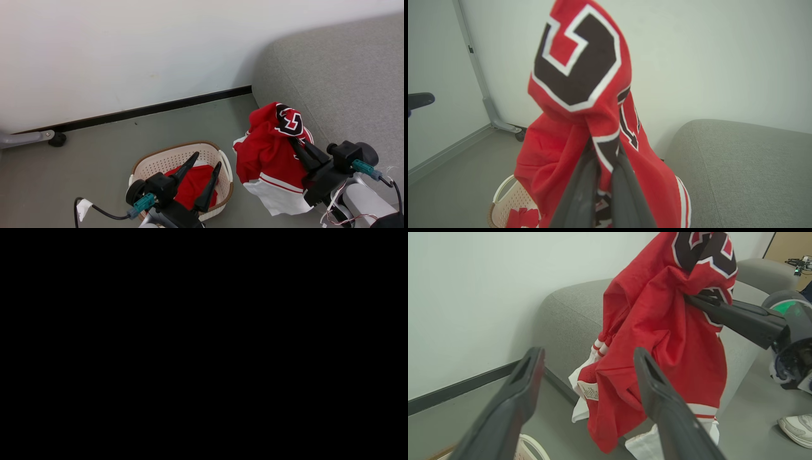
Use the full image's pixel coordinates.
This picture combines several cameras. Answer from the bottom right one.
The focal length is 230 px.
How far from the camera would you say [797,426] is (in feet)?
2.59

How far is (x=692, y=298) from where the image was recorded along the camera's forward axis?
215 millimetres

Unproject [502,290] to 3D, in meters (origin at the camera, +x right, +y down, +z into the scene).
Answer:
(-0.296, -0.154, 0.581)

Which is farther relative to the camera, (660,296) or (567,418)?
(567,418)

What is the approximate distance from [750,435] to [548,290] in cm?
83.5

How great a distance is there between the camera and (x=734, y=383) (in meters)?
0.52

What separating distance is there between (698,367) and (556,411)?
0.54 metres

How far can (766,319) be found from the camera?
0.20 m

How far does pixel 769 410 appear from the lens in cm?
91.9

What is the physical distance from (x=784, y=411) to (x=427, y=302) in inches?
49.68

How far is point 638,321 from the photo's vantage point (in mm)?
207

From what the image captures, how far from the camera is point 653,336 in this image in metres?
0.21

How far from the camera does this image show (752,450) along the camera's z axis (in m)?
0.73

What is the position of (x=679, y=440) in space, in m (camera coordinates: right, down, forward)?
(0.021, 0.029, 0.069)

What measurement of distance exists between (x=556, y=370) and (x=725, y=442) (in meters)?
0.58

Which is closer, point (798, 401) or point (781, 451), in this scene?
point (781, 451)

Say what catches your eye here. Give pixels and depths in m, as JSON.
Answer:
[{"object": "jersey", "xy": [660, 321], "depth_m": 0.218}]

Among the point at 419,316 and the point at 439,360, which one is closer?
the point at 419,316
